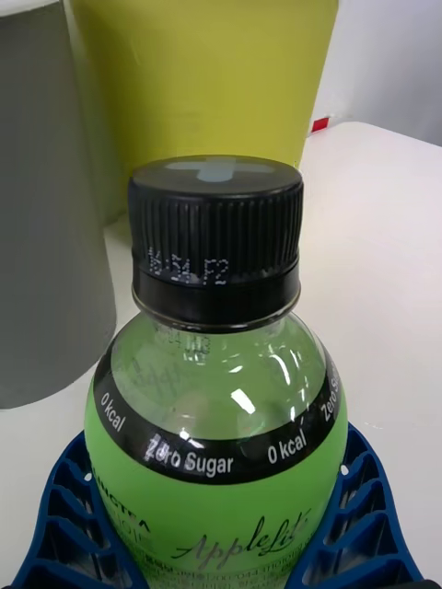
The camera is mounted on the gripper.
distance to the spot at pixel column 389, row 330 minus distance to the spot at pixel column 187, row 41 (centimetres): 11.1
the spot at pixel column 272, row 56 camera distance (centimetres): 22.7
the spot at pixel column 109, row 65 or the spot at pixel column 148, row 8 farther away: spot at pixel column 109, row 65
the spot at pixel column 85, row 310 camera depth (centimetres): 25.7
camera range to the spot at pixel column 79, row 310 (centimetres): 25.1
